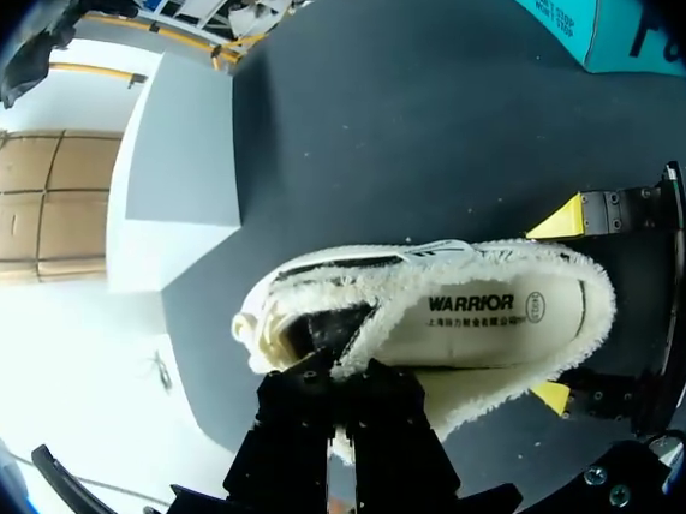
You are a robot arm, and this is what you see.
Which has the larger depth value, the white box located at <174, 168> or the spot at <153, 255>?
spot at <153, 255>
